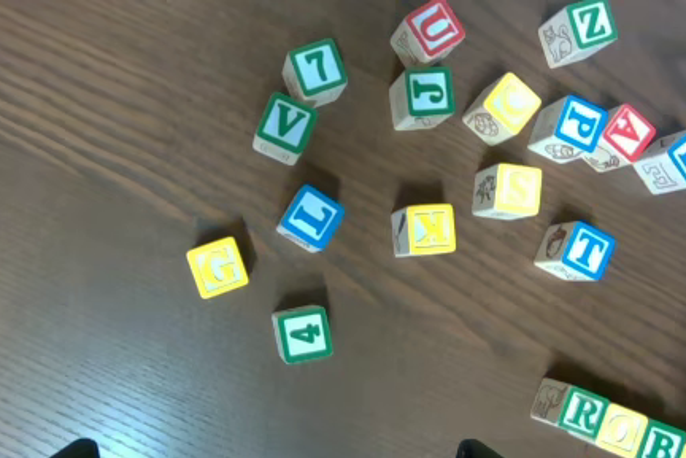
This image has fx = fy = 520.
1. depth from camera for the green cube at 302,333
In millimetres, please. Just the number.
314
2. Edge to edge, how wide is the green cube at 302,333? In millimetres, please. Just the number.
32
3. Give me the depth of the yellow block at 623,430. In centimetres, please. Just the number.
33.6
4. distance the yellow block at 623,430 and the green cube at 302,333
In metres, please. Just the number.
0.224
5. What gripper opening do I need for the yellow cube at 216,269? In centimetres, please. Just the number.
3.0
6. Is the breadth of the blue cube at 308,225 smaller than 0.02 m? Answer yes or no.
no
